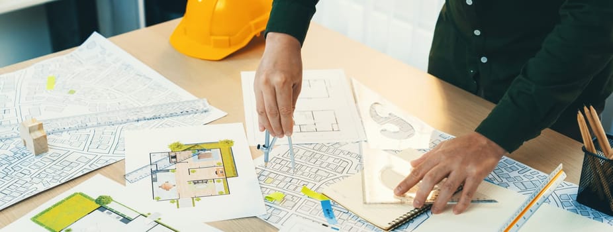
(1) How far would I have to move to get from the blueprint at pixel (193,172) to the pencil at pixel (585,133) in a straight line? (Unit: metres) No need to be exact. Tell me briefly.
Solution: About 0.8m, straight-line.
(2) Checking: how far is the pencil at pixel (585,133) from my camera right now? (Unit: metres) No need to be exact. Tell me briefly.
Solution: About 1.7m from the camera.
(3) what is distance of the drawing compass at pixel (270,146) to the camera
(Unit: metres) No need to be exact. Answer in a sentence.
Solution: It's about 1.9m away.
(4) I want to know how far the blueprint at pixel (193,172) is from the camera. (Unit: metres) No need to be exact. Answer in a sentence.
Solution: The camera is 1.8m from the blueprint at pixel (193,172).
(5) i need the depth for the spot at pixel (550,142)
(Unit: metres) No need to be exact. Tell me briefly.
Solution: 2.0m or so.
